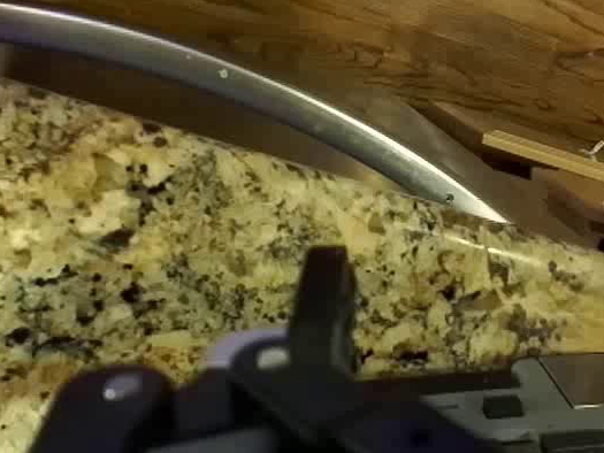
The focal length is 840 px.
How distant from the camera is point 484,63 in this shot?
1.349 metres

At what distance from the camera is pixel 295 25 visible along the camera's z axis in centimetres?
131.1

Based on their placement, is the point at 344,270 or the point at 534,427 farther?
the point at 534,427

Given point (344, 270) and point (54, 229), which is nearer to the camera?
point (344, 270)

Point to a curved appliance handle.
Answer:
(143, 64)

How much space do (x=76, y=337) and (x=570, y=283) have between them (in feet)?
0.790

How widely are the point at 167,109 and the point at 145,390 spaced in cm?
36.0

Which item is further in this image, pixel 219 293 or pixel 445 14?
pixel 445 14

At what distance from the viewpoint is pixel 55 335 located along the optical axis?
1.329 ft

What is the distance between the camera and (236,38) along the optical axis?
1.311 m

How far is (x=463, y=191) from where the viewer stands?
0.472 m

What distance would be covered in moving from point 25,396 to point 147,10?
0.972m

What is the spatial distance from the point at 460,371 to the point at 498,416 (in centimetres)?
4.6

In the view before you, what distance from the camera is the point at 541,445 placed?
14.06 inches

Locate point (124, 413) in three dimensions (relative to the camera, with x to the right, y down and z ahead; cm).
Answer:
(-2.1, 2.3, 10.7)

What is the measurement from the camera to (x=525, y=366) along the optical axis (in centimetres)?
40.3

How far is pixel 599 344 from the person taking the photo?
43.2cm

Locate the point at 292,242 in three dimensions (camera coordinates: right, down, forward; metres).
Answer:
(-0.004, 0.007, 0.403)
